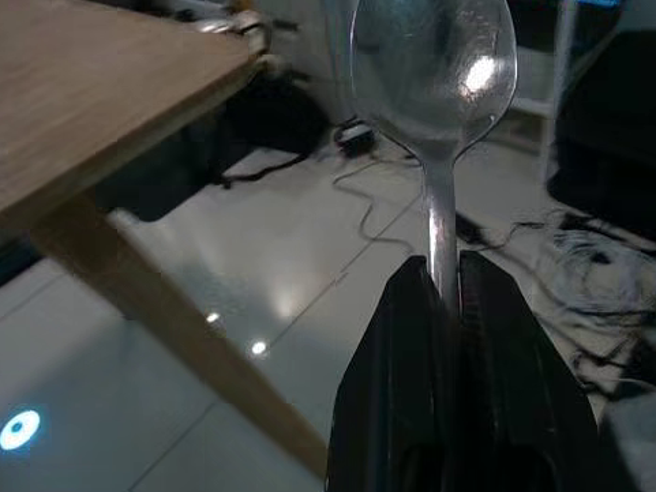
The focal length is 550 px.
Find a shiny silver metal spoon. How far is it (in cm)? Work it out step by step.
Pixel: (433, 44)
Edge pixels: (358, 112), (503, 112)
Size in the image = 503 - 358 = 145 px
True size ≈ 3.3 cm
Distance from the camera = focal length * true size / size in the image = 550 * 3.3 / 145 = 12.5 cm
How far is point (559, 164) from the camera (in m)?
1.187
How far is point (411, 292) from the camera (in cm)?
8.6
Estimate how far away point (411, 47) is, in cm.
12.8
